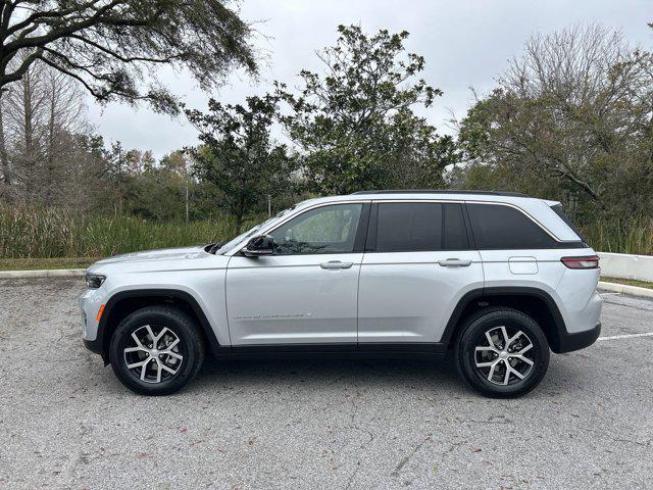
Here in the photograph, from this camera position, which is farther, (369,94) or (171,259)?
(369,94)

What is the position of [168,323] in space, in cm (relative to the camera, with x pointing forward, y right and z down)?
(400, -132, 65)

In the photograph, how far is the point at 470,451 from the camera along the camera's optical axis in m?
3.17

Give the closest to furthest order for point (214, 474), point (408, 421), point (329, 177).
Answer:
point (214, 474) → point (408, 421) → point (329, 177)

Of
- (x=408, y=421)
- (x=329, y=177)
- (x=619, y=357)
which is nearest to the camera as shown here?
(x=408, y=421)

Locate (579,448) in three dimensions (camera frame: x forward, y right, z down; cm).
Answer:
(320, 170, 137)

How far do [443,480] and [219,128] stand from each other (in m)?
12.1

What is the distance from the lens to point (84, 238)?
1305 centimetres

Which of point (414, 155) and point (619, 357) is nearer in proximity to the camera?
point (619, 357)

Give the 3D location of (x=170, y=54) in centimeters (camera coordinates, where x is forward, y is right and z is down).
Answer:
(1595, -521, -637)

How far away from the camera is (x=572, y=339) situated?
401cm

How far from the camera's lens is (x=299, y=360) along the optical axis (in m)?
5.00

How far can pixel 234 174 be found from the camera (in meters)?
13.4

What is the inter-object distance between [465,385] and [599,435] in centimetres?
112

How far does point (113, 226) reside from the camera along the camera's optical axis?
13.3m

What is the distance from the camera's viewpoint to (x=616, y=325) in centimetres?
663

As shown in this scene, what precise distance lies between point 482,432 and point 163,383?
257 centimetres

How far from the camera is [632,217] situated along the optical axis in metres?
13.1

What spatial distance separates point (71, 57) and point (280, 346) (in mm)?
17531

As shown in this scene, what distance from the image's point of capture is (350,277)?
399 centimetres

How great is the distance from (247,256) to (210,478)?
1.75m

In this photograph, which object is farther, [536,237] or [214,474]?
[536,237]

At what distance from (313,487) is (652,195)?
1374cm
